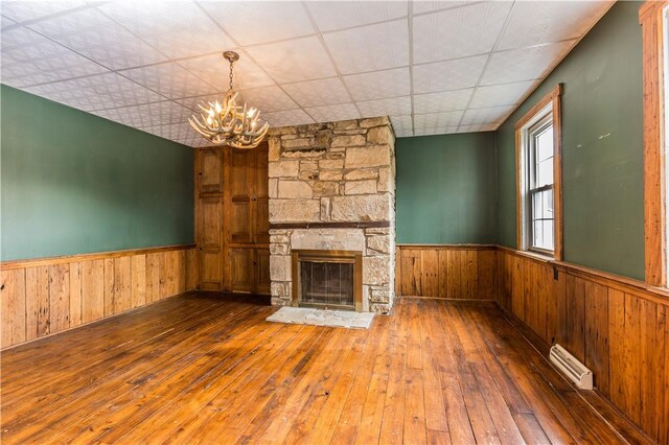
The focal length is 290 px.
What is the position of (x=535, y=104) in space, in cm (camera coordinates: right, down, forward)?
(207, -121, 303)

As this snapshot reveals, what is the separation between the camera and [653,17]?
158cm

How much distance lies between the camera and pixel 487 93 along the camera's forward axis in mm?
3160

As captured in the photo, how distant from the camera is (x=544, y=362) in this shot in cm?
249

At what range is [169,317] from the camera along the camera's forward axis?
3777 mm

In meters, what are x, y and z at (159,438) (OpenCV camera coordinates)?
(-0.98, 1.21, 1.64)

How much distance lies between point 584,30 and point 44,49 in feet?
13.4

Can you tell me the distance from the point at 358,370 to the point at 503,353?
138 centimetres

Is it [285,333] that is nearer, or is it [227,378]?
[227,378]

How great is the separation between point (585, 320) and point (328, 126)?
340 cm

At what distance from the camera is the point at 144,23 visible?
2.01 m

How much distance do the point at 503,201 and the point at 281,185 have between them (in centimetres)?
317

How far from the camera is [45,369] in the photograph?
8.01 feet

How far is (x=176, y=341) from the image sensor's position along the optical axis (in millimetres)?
3004

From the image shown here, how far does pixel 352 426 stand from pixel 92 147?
14.0ft

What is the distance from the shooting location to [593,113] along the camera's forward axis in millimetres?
2129

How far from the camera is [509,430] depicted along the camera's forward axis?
5.54 ft

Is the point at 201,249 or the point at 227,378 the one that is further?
the point at 201,249

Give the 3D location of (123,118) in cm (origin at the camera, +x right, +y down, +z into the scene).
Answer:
(-274, -135, 382)

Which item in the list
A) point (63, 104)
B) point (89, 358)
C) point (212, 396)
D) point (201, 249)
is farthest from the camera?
point (201, 249)

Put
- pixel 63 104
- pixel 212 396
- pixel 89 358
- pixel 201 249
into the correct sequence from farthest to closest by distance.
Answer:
pixel 201 249 → pixel 63 104 → pixel 89 358 → pixel 212 396

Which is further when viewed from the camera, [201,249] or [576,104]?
[201,249]

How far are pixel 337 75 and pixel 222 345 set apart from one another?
2832 millimetres
